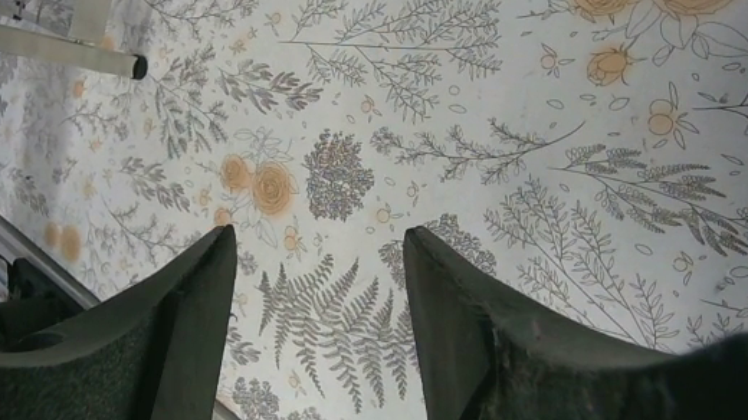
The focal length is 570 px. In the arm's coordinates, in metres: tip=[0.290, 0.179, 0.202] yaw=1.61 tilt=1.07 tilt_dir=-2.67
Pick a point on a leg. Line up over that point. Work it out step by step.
Leg: pixel (32, 48)
Where the gripper would land: (542, 213)
Gap right in the picture ≈ -0.352 m
Gap up in the picture ≈ 0.125 m
Picture right, in the arm's axes = (cos(yaw), sin(yaw)) = (cos(1.61), sin(1.61)) = (-0.039, 0.999)
Picture up, in the arm's axes = (-sin(yaw), cos(yaw)) = (-0.999, -0.039)
Move = gap right × picture right + gap up × picture up = -0.352 × (-0.039, 0.999) + 0.125 × (-0.999, -0.039) = (-0.111, -0.357) m
Goal = tip + move = (0.290, 0.179) + (-0.111, -0.357) = (0.179, -0.178) m
Distance to move = √((-0.111)² + (-0.357)²) = 0.374 m
Lined up already (within 0.02 m)? 0.374 ≥ 0.02, so no
